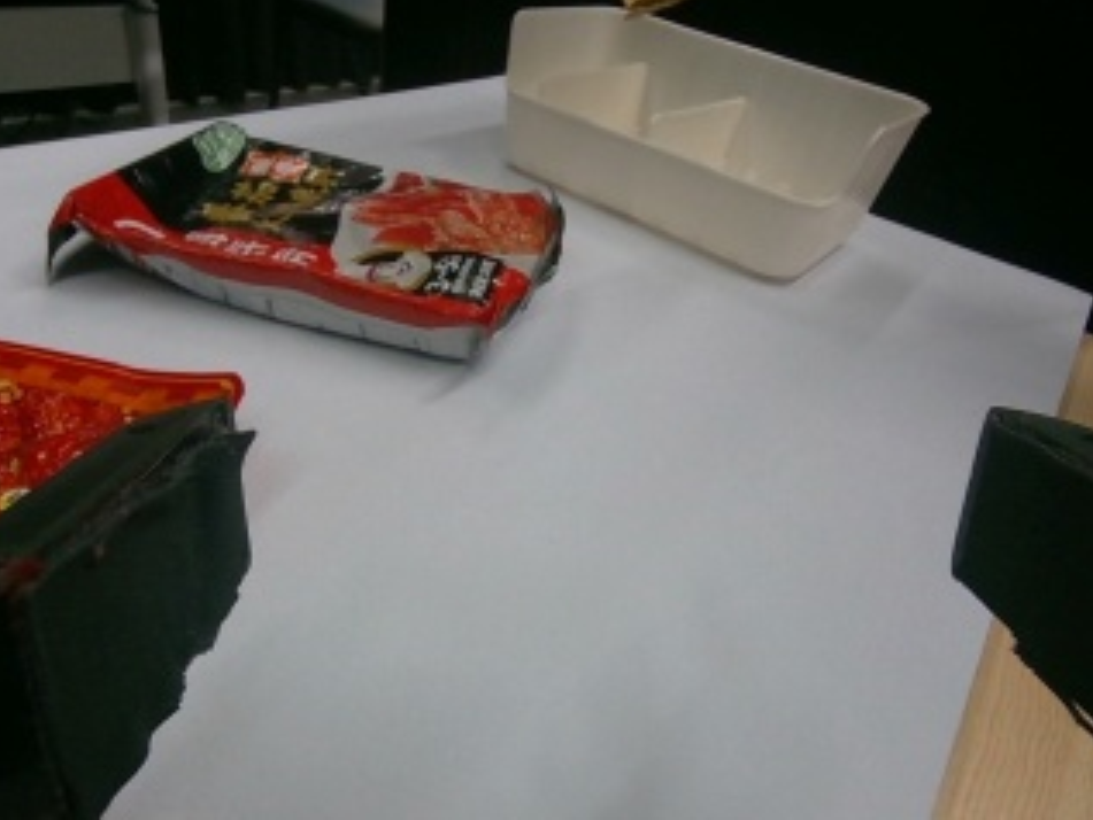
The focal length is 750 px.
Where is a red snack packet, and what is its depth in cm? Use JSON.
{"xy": [401, 260], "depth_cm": 30.6}
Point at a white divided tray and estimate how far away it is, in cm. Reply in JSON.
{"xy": [705, 136], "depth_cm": 49.4}
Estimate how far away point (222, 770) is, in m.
0.165
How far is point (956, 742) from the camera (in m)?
0.205
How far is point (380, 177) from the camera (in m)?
0.390
